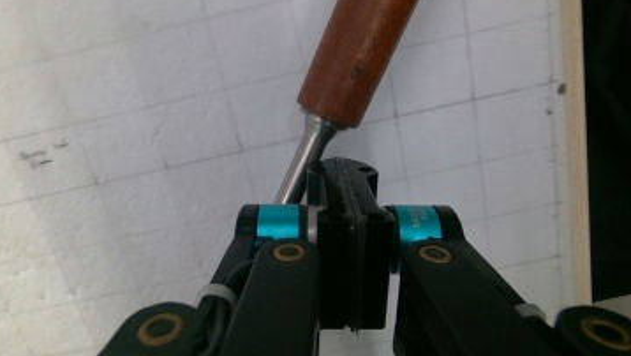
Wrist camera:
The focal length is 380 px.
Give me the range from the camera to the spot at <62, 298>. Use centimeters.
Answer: approx. 13.0 centimeters
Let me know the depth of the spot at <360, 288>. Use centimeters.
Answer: approx. 6.8 centimeters
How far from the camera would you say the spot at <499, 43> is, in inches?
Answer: approx. 4.4 inches
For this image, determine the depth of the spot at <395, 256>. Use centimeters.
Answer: approx. 7.3 centimeters
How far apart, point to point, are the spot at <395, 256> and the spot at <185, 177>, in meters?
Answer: approx. 0.074 meters
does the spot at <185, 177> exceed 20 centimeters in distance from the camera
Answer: no
